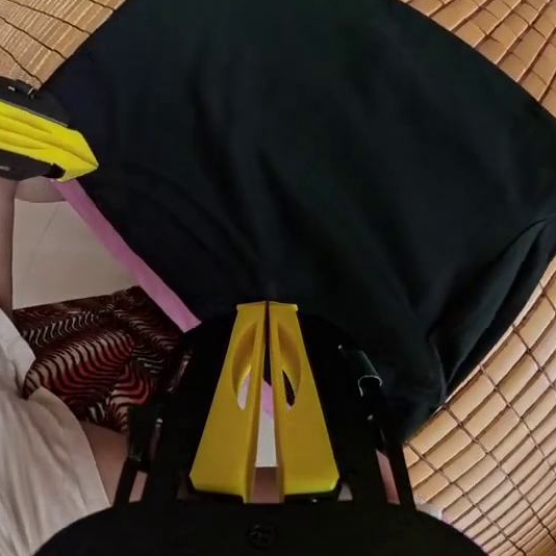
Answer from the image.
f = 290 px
The range from the camera to point x=513, y=204 is 18.3 cm.
The straight-line distance between point x=474, y=333 and point x=95, y=99 is 37.8 cm.
As the crow flies, point x=186, y=208 to point x=513, y=204 is 25.4 cm.
From the viewpoint of this photo, point x=474, y=333 is 19.0 cm away.
Point x=186, y=208 lies at roughly 21.1 cm from the camera.
Point x=508, y=158 has a depth from the camera of 18.1 cm.
Along the camera's viewing axis, point x=95, y=99 is 21.1 cm out.
The z-distance from the camera to point x=220, y=281 is 21.5 cm.
